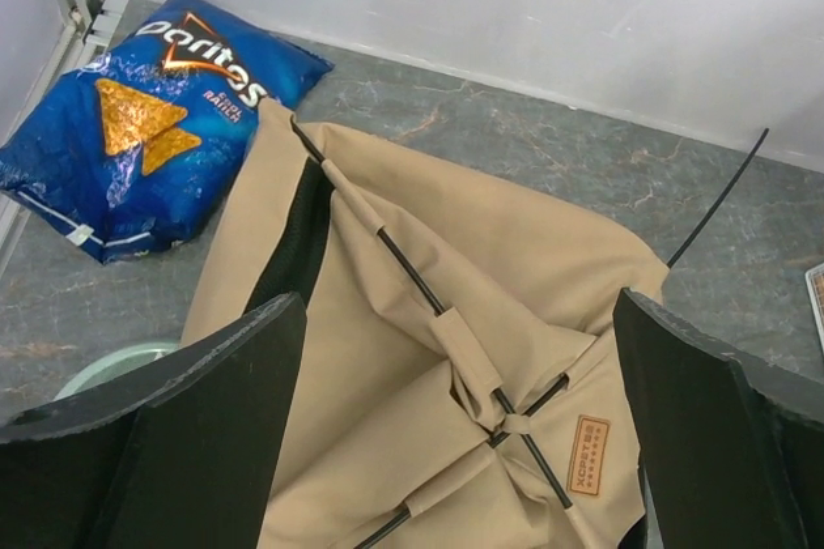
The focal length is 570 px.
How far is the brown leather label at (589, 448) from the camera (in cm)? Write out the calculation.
Physical size: about 6.3 cm
Edges: (582, 493), (594, 418)
Size in the image = sqrt((594 - 582)^2 + (493 - 418)^2) = 76 px
Depth = focal length * physical size / size in the image = 570 * 6.3 / 76 = 47.2 cm
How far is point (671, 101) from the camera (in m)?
0.72
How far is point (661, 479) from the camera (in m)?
0.12
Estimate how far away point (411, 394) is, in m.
0.42
